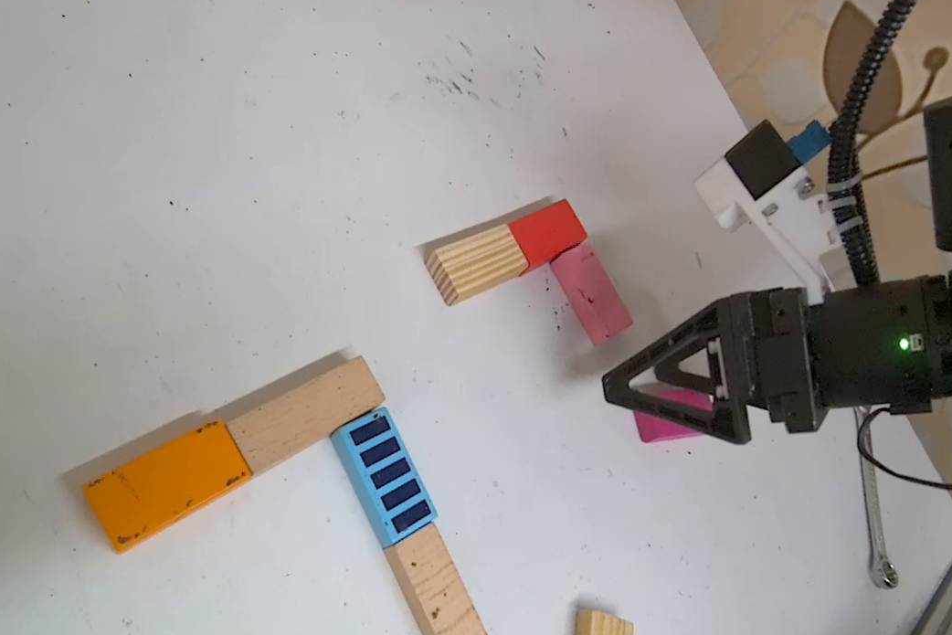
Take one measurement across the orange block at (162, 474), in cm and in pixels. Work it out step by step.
True size: about 2.8 cm
Endpoints: (150, 452), (185, 514)
Size in the image = sqrt((185 - 150)^2 + (514 - 452)^2) = 71 px
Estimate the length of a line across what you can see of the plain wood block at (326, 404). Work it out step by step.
True size: about 7.1 cm
Endpoints: (239, 448), (375, 381)
Size in the image = sqrt((375 - 239)^2 + (448 - 381)^2) = 152 px
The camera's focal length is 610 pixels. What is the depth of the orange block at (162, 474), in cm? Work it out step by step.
Distance = focal length * true size / size in the image = 610 * 2.8 / 71 = 24.1 cm
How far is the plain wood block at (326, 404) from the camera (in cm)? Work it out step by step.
Distance = focal length * true size / size in the image = 610 * 7.1 / 152 = 28.5 cm
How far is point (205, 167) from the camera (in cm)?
31.1
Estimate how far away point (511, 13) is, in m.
0.468
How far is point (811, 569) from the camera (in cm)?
43.5
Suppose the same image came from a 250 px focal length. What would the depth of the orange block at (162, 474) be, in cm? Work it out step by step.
Distance = focal length * true size / size in the image = 250 * 2.8 / 71 = 9.9 cm
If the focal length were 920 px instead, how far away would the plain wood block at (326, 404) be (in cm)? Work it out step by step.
Distance = focal length * true size / size in the image = 920 * 7.1 / 152 = 43.0 cm
